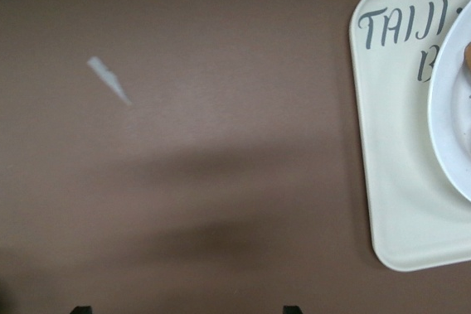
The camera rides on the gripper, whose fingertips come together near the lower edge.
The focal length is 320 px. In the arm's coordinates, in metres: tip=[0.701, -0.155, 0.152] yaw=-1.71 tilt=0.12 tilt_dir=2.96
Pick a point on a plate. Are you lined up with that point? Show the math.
Plate: pixel (450, 84)
Going straight down, the gripper lands at: (199, 221)
Offset right in the image ~ 0.234 m
Offset up in the image ~ 0.125 m
Image right, in the arm's axes = (cos(yaw), sin(yaw)) = (cos(-1.71), sin(-1.71)) = (-0.139, -0.990)
Image up, in the arm's axes = (-sin(yaw), cos(yaw)) = (0.990, -0.139)
Move = offset right * image right + offset up * image up = 0.234 * (-0.139, -0.990) + 0.125 * (0.990, -0.139) = (0.091, -0.249) m
New position = tip + move = (0.701, -0.155) + (0.091, -0.249) = (0.792, -0.404) m
Length of the move = sqrt(0.091**2 + (-0.249)**2) = 0.265 m
Lined up (within 0.02 m)? 0.265 >= 0.02, so no
